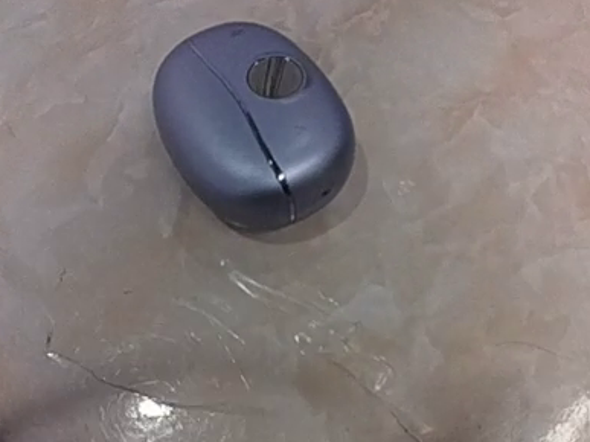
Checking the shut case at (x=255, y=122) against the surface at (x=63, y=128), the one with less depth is the shut case at (x=255, y=122).
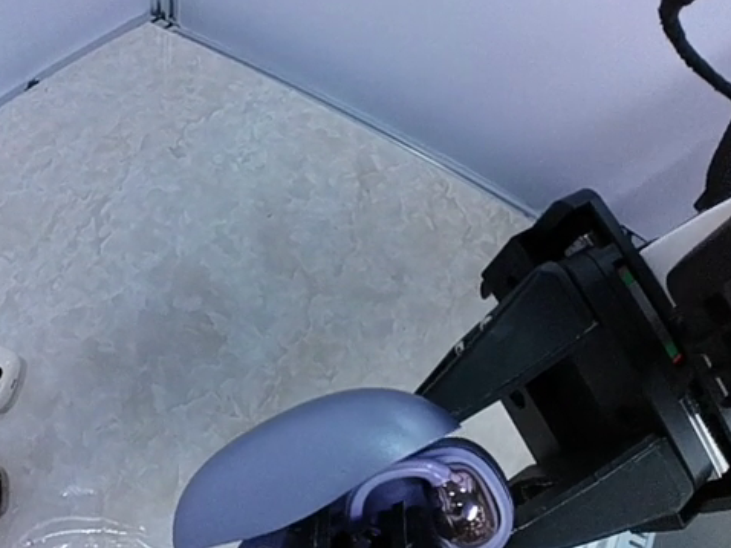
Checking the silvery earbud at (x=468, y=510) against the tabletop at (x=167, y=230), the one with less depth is the silvery earbud.
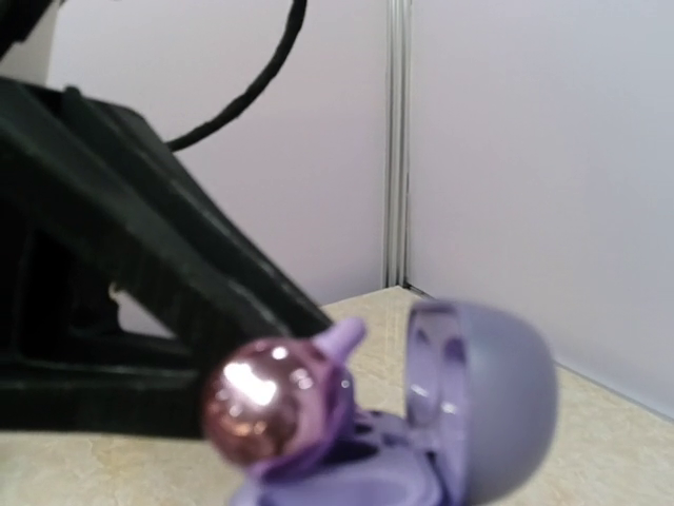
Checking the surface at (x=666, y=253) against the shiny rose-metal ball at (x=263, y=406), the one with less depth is the shiny rose-metal ball at (x=263, y=406).
